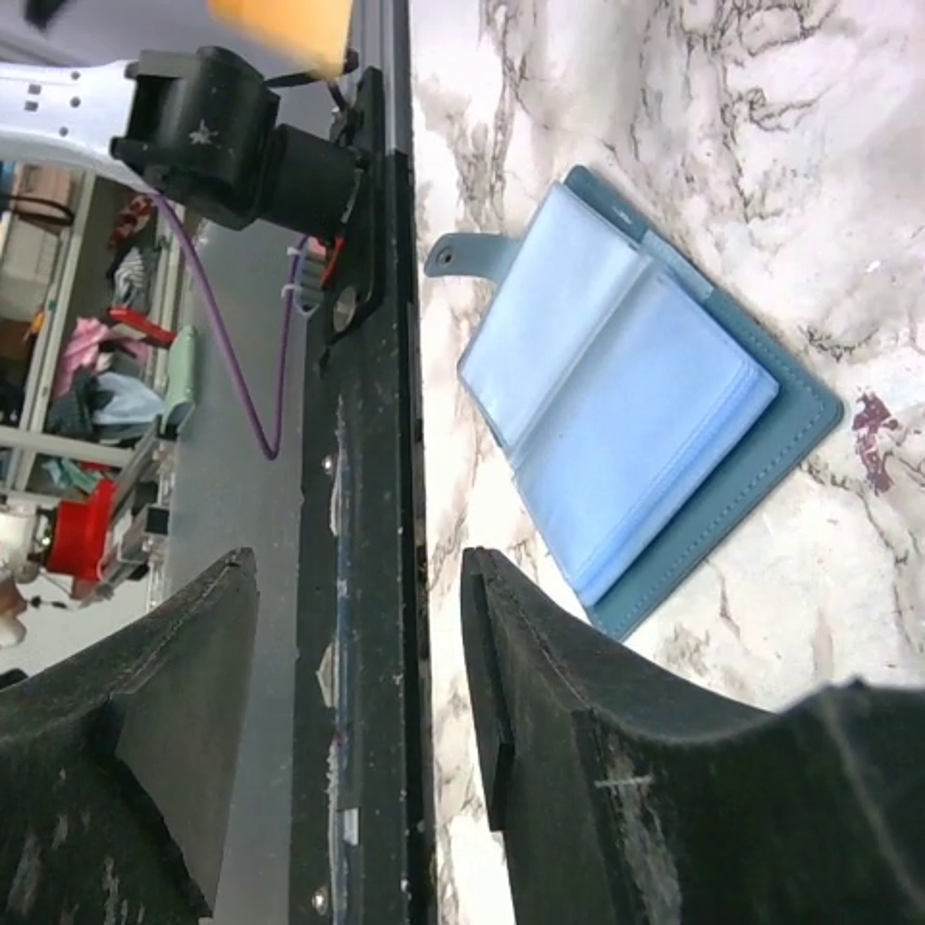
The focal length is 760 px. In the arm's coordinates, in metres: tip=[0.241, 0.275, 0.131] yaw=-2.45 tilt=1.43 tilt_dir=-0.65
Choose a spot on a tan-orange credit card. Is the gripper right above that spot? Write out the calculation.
Tan-orange credit card: at (305, 29)
Spot straight below the gripper: (748, 630)
Error right in the image ≈ 0.020 m (as if seen from straight overhead; perspective puts the point's pixel left of the landing spot)
Error up in the image ≈ 0.117 m
Image right, in the arm's axes = (cos(yaw), sin(yaw)) = (cos(-2.45), sin(-2.45)) = (-0.770, -0.638)
Image up, in the arm's axes = (-sin(yaw), cos(yaw)) = (0.638, -0.770)
Move = error right × image right + error up × image up = 0.020 × (-0.770, -0.638) + 0.117 × (0.638, -0.770) = (0.059, -0.103) m
Goal = tip + move = (0.241, 0.275) + (0.059, -0.103) = (0.300, 0.172) m
Length of the move = √(0.059² + (-0.103)²) = 0.119 m
Lined up (within 0.02 m)? 0.119 ≥ 0.02, so no
